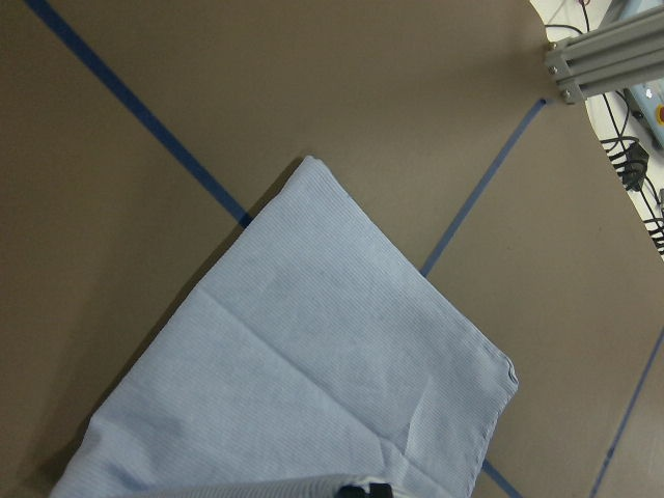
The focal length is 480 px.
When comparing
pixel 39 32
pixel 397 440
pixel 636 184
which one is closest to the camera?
pixel 39 32

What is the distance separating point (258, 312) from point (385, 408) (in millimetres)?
150

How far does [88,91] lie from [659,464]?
0.84m

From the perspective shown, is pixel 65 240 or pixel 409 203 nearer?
pixel 65 240

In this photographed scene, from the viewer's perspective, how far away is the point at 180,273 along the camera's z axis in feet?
1.10

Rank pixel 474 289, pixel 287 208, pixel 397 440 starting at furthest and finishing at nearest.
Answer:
pixel 474 289 → pixel 397 440 → pixel 287 208

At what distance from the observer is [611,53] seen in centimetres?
48.7

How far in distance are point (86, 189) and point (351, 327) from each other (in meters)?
0.22

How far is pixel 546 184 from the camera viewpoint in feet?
1.79

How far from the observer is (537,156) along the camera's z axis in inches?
21.22

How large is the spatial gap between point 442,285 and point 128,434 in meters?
0.29

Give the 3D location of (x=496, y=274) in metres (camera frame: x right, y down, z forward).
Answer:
(0.170, 0.023, 0.500)

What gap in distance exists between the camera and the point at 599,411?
1.998 feet

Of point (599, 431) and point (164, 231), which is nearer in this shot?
point (164, 231)

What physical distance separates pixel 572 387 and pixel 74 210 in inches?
22.01

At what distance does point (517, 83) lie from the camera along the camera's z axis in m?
0.52

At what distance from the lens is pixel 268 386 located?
368 mm

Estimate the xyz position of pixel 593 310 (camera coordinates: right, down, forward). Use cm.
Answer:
(32.5, 7.3, 59.9)

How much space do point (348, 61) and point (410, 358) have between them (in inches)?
10.44

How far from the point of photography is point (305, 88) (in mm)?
385

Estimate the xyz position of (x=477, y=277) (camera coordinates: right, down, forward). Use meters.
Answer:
(0.146, 0.026, 0.486)

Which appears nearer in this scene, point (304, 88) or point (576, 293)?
point (304, 88)

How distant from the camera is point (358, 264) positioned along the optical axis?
0.40 meters
